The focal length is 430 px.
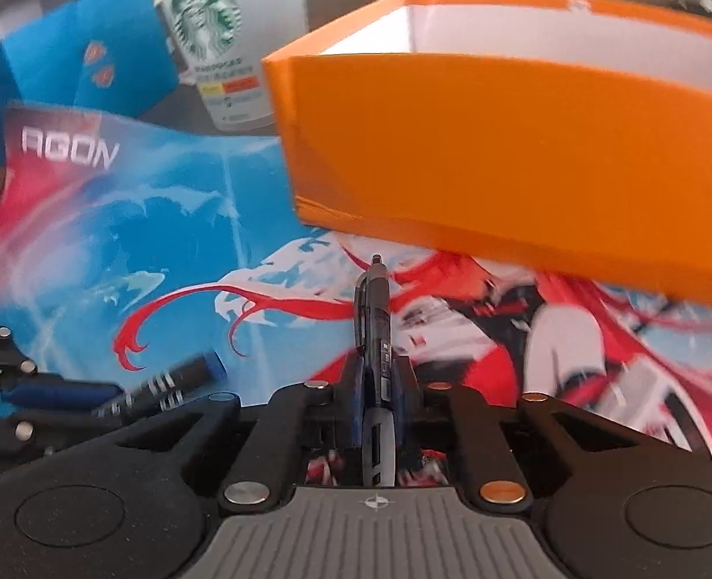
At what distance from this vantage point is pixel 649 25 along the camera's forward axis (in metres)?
0.218

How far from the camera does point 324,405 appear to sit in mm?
99

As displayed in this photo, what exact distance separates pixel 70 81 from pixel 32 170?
0.379 feet

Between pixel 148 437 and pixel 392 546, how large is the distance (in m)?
0.049

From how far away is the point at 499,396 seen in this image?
0.528ft

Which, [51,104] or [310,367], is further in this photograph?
[51,104]

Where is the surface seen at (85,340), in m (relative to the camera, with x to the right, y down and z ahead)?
(-0.161, 0.032, 0.222)

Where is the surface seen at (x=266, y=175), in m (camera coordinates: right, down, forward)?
(-0.067, -0.085, 0.312)

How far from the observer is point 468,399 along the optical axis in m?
0.092

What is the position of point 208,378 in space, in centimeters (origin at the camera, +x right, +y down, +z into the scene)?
(-6.5, 3.9, 18.1)

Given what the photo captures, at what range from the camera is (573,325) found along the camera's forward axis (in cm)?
17.6

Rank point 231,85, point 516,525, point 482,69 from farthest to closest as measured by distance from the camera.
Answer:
point 231,85, point 482,69, point 516,525

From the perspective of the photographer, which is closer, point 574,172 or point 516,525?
point 516,525

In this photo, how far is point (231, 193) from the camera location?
0.303 metres

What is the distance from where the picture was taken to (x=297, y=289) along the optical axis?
0.222 m

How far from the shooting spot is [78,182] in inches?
15.30

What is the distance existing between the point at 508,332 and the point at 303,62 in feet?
0.496

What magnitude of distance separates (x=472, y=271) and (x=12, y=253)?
15.77 inches

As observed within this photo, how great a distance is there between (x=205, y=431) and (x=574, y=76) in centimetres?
15.0

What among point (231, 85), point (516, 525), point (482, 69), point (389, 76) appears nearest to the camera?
point (516, 525)

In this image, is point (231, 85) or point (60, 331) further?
point (231, 85)

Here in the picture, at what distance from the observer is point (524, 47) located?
28.3 cm

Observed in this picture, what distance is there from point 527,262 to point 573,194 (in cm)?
4.9
